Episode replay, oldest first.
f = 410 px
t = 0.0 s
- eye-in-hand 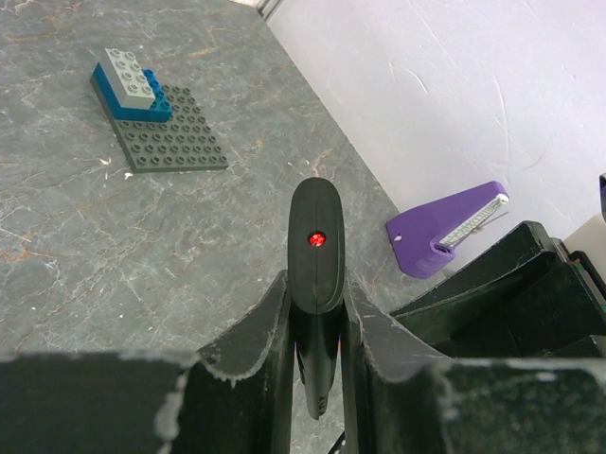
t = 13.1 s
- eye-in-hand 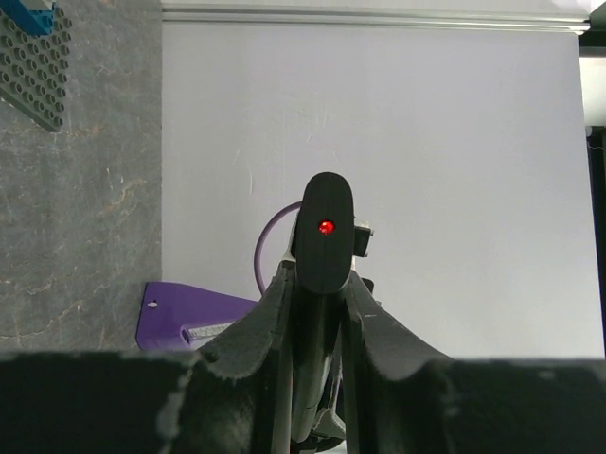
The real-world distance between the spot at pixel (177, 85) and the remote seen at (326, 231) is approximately 865 mm.
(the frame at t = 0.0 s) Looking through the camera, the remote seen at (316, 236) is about 106 mm away.
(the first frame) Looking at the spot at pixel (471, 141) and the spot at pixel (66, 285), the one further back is the spot at pixel (471, 141).
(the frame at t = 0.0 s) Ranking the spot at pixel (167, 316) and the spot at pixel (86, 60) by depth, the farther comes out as the spot at pixel (86, 60).
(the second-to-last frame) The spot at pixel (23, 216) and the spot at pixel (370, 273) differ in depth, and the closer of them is the spot at pixel (23, 216).
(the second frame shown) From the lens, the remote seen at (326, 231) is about 109 mm away.
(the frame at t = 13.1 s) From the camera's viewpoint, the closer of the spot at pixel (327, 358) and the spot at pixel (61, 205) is the spot at pixel (327, 358).
